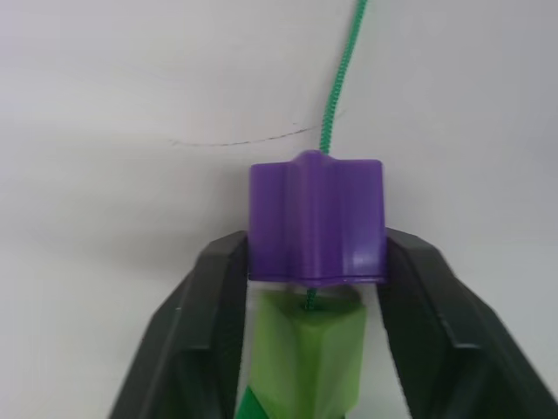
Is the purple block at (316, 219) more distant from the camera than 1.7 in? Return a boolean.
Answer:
True
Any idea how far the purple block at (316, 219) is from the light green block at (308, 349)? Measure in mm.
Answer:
33
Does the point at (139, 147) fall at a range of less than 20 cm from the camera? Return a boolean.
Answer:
True
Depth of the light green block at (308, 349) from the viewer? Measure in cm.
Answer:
8.4
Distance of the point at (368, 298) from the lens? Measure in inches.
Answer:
4.0
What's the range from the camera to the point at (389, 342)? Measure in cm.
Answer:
8.1
